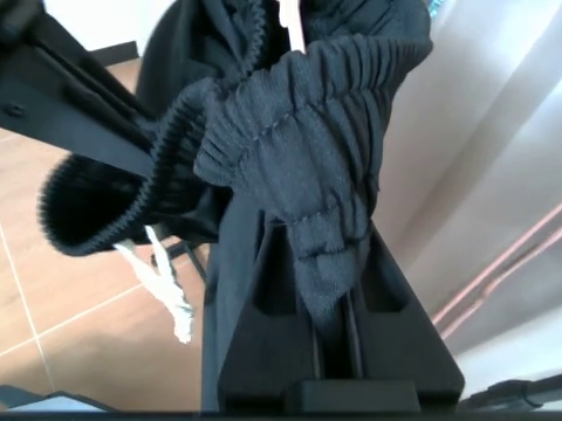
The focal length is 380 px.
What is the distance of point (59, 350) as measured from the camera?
3.537 feet

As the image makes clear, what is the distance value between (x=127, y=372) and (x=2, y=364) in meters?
0.333

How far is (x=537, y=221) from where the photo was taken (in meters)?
0.525

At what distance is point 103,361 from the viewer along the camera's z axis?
3.545 ft

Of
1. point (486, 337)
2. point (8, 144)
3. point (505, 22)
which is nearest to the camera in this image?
point (505, 22)

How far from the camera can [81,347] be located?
1.091m

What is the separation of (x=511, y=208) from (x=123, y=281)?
3.654 ft

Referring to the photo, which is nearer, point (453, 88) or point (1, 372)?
point (453, 88)

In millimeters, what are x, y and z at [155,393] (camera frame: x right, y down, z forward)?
(-353, 516, 1054)

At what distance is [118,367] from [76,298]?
10.30 inches

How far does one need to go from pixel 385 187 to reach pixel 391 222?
0.107 meters

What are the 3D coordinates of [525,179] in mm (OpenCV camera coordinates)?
(335, -43, 505)

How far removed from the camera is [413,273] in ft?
2.495

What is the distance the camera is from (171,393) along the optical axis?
1.060 metres

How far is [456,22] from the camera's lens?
0.489 m

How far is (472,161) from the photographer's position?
0.578 meters

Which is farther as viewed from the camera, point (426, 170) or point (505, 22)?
point (426, 170)

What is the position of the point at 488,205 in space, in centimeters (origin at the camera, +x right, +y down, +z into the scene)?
(31.7, -0.8, 56.3)

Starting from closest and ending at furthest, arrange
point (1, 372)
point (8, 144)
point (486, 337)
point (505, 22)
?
point (505, 22), point (486, 337), point (1, 372), point (8, 144)

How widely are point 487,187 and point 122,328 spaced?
1.060m

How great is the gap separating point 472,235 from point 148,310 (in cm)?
96.6

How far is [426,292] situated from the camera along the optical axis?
2.671 ft
